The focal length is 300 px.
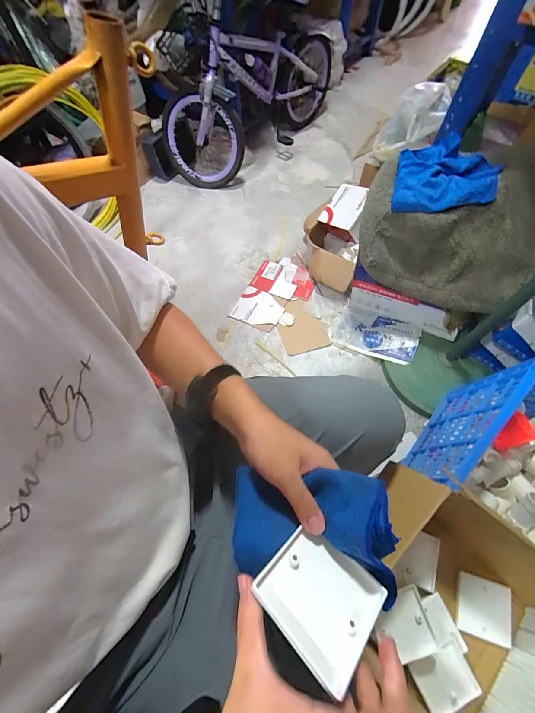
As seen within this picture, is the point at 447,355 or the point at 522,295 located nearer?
the point at 522,295

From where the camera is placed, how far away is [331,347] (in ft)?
3.964

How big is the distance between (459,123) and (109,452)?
4.434ft

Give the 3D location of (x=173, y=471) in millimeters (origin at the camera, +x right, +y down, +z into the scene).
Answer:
(-111, 134, 353)

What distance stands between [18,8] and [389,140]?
1.537 meters

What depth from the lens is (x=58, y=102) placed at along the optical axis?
120.8 centimetres

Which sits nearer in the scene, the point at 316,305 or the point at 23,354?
the point at 23,354

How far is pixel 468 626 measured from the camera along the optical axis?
498mm

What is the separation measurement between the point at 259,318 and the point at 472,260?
2.491 ft

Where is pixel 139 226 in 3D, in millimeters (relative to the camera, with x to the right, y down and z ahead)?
(-320, -325, 755)

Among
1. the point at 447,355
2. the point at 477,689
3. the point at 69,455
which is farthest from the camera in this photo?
the point at 447,355

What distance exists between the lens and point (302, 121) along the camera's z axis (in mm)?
1843

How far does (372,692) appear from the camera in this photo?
0.219 metres

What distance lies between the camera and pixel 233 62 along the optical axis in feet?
4.181

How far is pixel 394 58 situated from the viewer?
1.996m

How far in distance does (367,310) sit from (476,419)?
593 mm

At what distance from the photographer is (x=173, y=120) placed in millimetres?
1380

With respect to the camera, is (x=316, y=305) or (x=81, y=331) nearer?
(x=81, y=331)

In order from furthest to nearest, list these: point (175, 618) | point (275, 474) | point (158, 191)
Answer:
1. point (158, 191)
2. point (175, 618)
3. point (275, 474)

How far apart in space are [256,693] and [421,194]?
106.4 cm

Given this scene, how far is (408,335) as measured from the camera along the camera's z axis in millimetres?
1160

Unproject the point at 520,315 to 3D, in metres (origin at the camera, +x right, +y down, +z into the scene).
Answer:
(0.717, -0.117, 0.854)

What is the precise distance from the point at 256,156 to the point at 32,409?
6.353 feet
